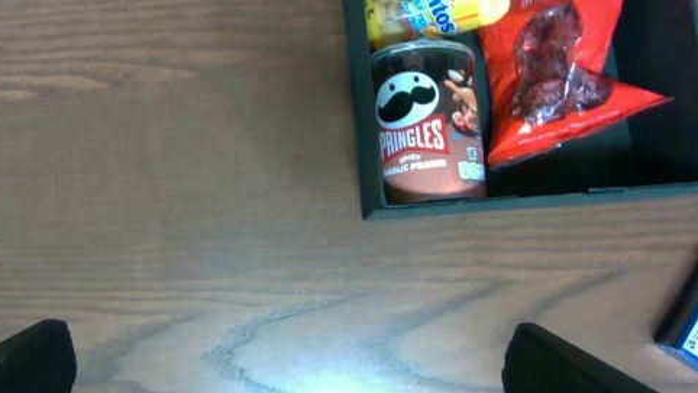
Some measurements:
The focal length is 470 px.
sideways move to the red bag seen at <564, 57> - 7.2in to the right
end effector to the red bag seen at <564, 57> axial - 9.4in
